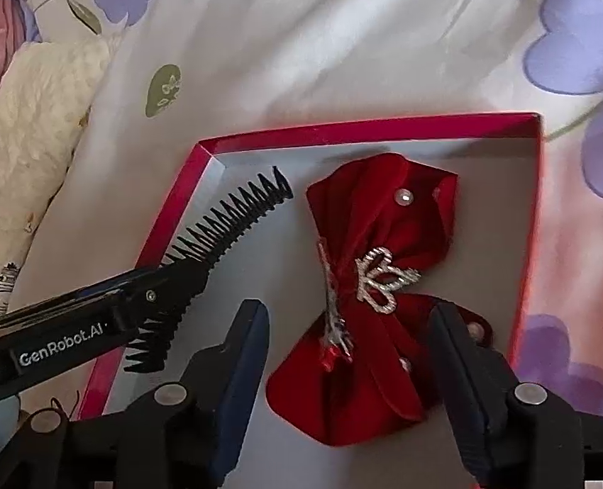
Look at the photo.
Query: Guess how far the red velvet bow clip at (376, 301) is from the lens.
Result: Approximately 6.7 in.
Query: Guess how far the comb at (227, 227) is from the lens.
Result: Approximately 9.8 in.
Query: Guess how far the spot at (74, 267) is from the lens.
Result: Approximately 14.1 in.
